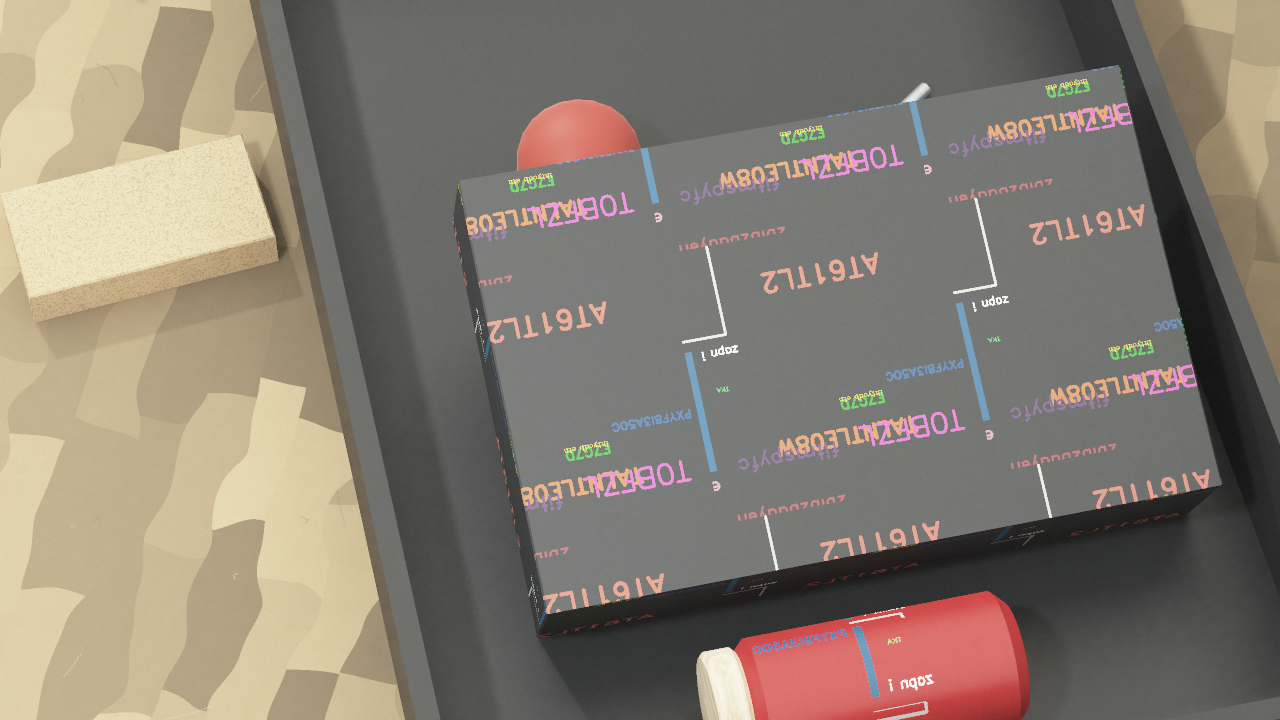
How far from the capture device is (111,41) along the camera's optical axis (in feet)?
5.962

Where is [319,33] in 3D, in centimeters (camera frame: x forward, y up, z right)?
(181.8, 16.0, -15.7)

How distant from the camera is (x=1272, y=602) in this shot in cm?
164.8

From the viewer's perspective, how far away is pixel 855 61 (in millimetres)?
1812

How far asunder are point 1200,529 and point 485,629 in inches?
12.76

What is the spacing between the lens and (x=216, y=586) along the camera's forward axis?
164.9 centimetres

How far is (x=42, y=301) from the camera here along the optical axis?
171.3 cm

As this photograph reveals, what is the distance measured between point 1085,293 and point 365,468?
12.73 inches

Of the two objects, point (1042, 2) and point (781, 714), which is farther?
point (1042, 2)

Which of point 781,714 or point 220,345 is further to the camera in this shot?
point 220,345

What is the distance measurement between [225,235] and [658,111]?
0.221 m

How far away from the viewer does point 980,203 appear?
1632 mm

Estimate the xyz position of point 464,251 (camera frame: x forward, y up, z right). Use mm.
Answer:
(1643, 48, -78)

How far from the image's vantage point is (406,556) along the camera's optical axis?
5.432 ft

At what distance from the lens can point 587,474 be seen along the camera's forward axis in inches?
62.51

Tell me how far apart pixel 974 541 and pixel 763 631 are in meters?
0.101
